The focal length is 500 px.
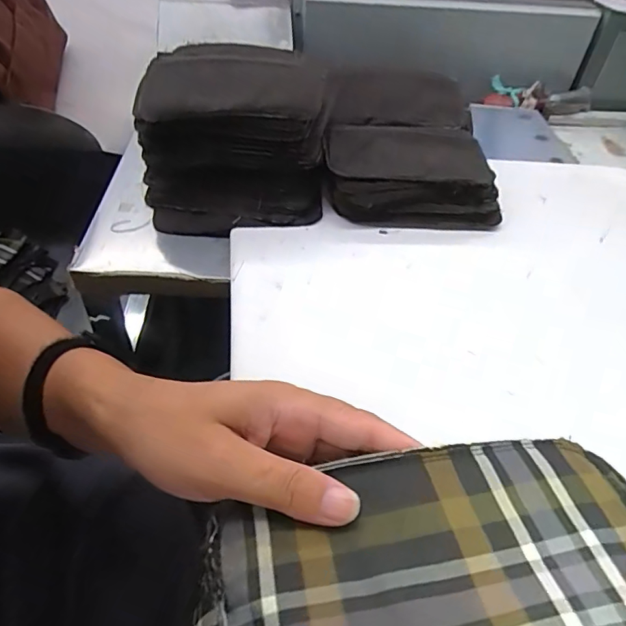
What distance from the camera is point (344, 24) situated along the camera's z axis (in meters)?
1.013

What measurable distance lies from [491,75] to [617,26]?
0.325 m

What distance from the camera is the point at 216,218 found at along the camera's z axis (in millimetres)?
568

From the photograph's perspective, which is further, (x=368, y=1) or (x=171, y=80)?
(x=368, y=1)

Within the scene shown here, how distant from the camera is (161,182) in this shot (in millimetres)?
578

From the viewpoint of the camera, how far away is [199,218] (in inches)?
22.66

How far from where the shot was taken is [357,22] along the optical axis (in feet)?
3.301

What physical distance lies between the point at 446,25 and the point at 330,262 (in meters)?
0.795

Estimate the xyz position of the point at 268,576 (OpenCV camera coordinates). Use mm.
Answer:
(-19, 110, 206)

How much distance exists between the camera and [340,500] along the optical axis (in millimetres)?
219

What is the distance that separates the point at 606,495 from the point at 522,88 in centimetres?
104.8

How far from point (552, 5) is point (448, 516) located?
123.0 centimetres

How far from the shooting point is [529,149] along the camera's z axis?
833mm

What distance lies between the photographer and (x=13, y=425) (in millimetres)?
358

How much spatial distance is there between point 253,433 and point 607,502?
0.167 metres

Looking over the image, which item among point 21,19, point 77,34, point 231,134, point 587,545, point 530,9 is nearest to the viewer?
point 587,545

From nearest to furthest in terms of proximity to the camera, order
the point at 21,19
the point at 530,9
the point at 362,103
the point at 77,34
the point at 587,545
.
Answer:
the point at 587,545
the point at 362,103
the point at 21,19
the point at 77,34
the point at 530,9

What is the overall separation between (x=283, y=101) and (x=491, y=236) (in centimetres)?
27.9

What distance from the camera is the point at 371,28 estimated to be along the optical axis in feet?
3.311

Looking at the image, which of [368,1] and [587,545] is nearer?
[587,545]

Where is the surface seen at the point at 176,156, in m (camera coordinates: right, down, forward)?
(-0.150, -0.171, 0.544)

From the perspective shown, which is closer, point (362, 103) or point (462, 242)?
point (462, 242)

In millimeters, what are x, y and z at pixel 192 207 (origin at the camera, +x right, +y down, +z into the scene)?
(-141, -123, 579)
